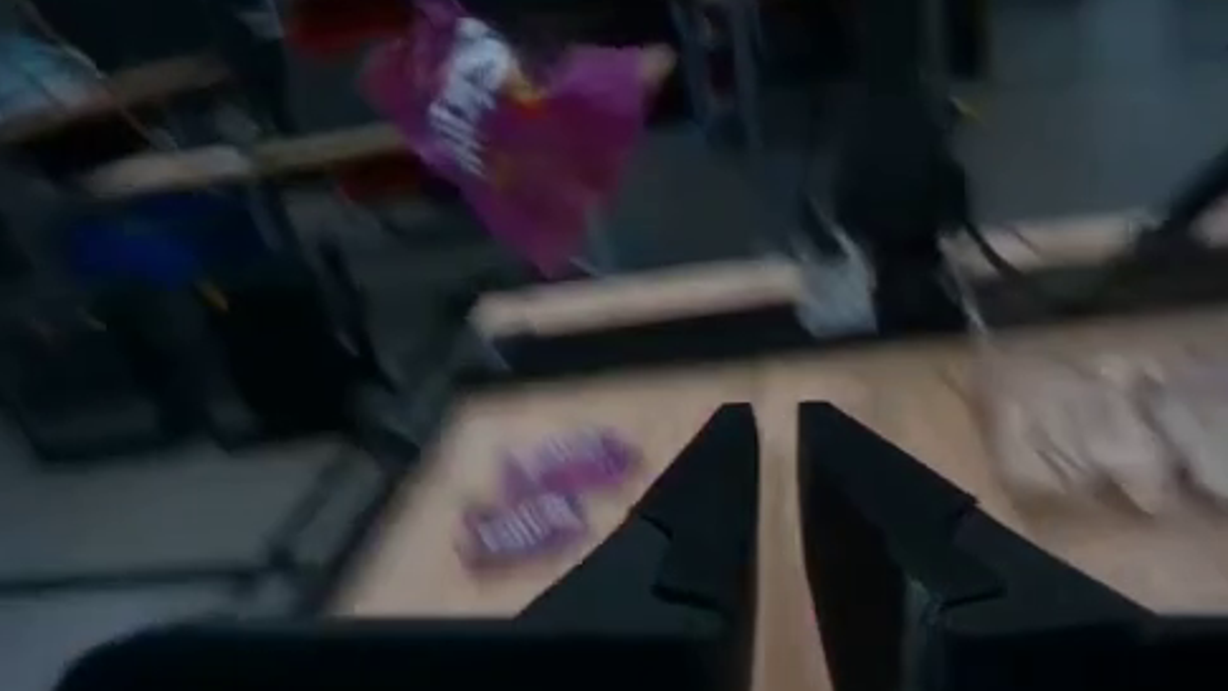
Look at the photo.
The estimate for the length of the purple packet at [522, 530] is 8cm.
